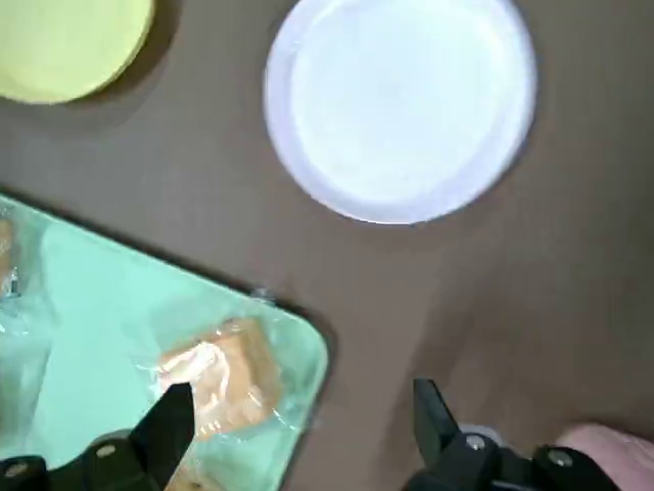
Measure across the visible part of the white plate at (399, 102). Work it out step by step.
Physical size ≈ 19.1 cm
Opposite edges: (264, 112), (533, 112)
Apparent size = 533 − 264 = 269 px
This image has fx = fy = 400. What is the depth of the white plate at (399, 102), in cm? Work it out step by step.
Depth = focal length × physical size / apparent size = 400 × 19.1 / 269 = 28.4 cm
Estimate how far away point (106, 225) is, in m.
0.328
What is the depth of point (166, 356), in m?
0.292
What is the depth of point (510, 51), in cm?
27.3
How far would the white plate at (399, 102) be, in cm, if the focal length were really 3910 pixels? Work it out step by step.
Depth = focal length × physical size / apparent size = 3910 × 19.1 / 269 = 277.6 cm
